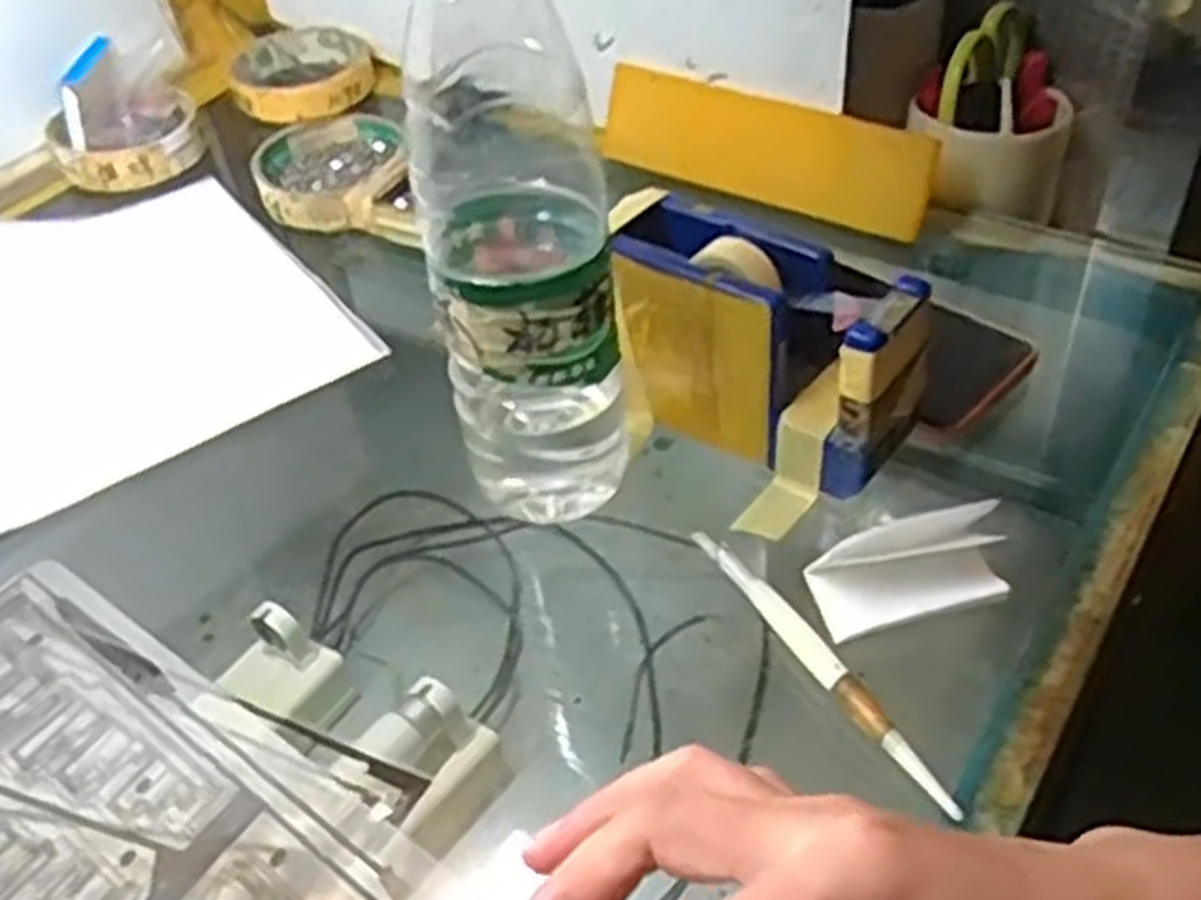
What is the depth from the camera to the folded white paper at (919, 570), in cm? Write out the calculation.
Edge pixels: (810, 595), (1002, 539)
True span across the view ≈ 7.2 cm
Span in the image = √((1002 − 810)² + (595 − 539)²) = 200 px
Focal length ≈ 1160 px
Depth = focal length × true span / span in the image = 1160 × 7.2 / 200 = 41.8 cm
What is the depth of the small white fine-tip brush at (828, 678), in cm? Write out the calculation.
Edge pixels: (699, 532), (965, 820)
True span across the view ≈ 13.6 cm
Span in the image = √((965 − 699)² + (820 − 532)²) = 392 px
Depth = focal length × true span / span in the image = 1160 × 13.6 / 392 = 40.2 cm
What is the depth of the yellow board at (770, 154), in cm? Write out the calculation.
Edge pixels: (607, 112), (930, 194)
True span across the view ≈ 17.3 cm
Span in the image = √((930 − 607)² + (194 − 112)²) = 333 px
Depth = focal length × true span / span in the image = 1160 × 17.3 / 333 = 60.3 cm
